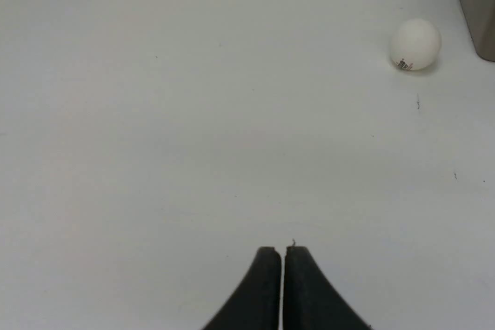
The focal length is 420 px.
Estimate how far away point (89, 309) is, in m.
0.21
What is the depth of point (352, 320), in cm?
7.9
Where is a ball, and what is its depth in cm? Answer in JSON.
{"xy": [414, 50], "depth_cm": 32.4}
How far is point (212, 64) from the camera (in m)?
0.33
